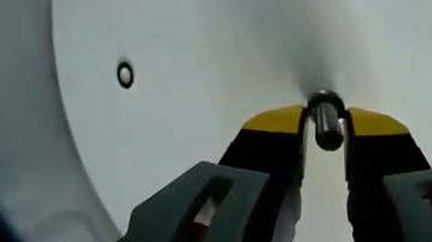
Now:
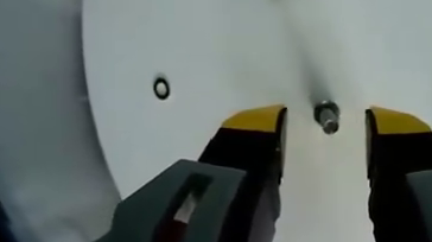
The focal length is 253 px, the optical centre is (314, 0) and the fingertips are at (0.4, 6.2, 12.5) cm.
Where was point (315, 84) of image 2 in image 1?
[308, 64]
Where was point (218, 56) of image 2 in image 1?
[189, 31]
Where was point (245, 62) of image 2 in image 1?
[220, 37]
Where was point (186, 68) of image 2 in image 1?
[157, 50]
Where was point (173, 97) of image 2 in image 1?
[138, 85]
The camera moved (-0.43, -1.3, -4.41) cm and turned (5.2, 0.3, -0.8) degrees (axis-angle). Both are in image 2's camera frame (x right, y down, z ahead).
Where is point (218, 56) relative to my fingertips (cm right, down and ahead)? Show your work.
In image 1: (189, 31)
Lens distortion: too large to triangulate
Estimated depth ≈ 18.5 cm
Right of the camera ≈ -7.5 cm
Down from the camera ≈ 4.4 cm
From the fingertips = (right, down, depth) - fingertips = (-7.5, 4.4, 18.5) - (0.4, 6.2, 12.5) = (-7.9, -1.8, 6.0) cm
Between the fingers? no
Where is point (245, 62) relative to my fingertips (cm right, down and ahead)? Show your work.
In image 1: (220, 37)
Lens distortion: small
Without the rotation = (220, 37) rotated by (-5.2, -0.3, 0.8) degrees = (216, 60)
Parallax in x = 216 - 245 = -29 px
Pixels from centre = 216 - 314 = -98 px
Depth = (focal length × move right - pixels from centre × move ahead) / parallax = (253 × (-0.43) - (-98) × (-4.41)) / (-29) = (-108.79 - 432.18) / (-29) = -540.97 / (-29) = 18.7 cm
Right of the camera ≈ -5.4 cm
Down from the camera ≈ 4.8 cm
From the fingertips = (right, down, depth) - fingertips = (-5.4, 4.8, 18.7) - (0.4, 6.2, 12.5) = (-5.8, -1.4, 6.2) cm
Between the fingers? no
